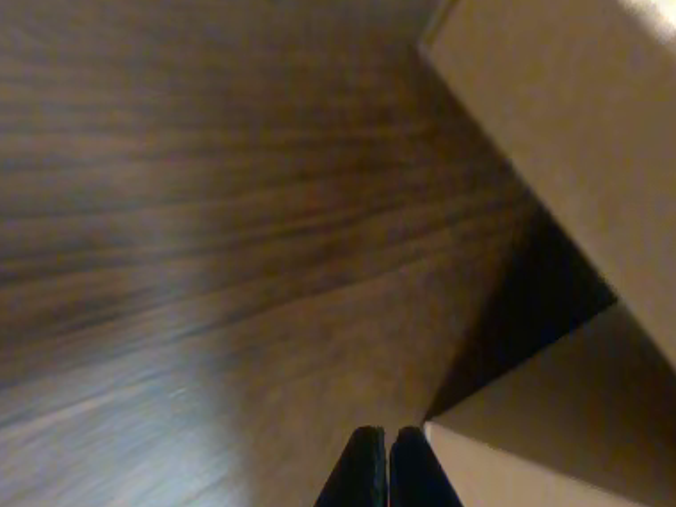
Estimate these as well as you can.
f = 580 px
In camera coordinates, pixel (468,324) has a depth of 17.0 centimetres.
In camera coordinates, pixel (166,242) has a depth of 10.6 centimetres.
In camera coordinates, pixel (127,248) has a depth of 10.2 centimetres.
In camera coordinates, pixel (75,137) has a depth of 9.4 centimetres.
In camera coordinates, pixel (73,54) has a depth of 9.3 centimetres.
In camera coordinates, pixel (56,132) has a depth of 9.3 centimetres.
Between pixel (166,242) and pixel (271,111), the distance is 3.3 centimetres.
Looking through the camera, pixel (271,111) is about 11.7 centimetres away.
